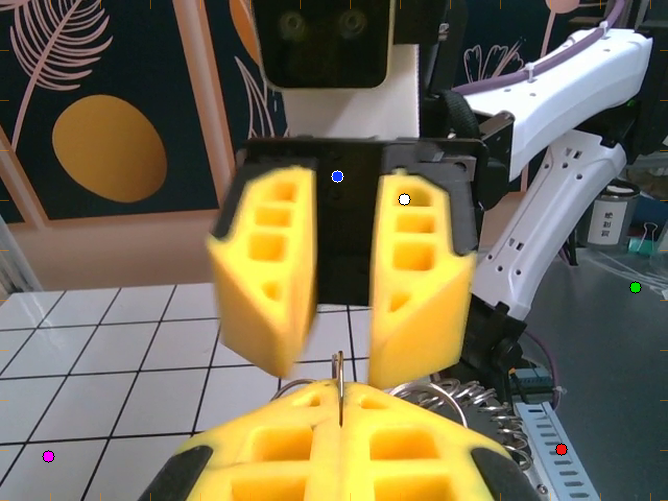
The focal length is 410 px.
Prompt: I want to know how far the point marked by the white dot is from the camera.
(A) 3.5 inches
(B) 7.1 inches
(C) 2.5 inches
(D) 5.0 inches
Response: (D) 5.0 inches

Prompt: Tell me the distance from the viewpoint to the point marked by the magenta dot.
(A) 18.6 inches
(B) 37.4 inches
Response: (A) 18.6 inches

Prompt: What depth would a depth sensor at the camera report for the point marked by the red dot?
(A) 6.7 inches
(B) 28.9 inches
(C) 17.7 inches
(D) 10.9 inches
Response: (C) 17.7 inches

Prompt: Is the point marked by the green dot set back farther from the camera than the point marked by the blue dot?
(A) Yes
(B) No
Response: (A) Yes

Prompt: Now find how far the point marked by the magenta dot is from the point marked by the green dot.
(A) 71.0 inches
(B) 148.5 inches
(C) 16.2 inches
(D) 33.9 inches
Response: (D) 33.9 inches

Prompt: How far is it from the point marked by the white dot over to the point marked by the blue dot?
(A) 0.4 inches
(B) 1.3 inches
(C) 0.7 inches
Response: (B) 1.3 inches

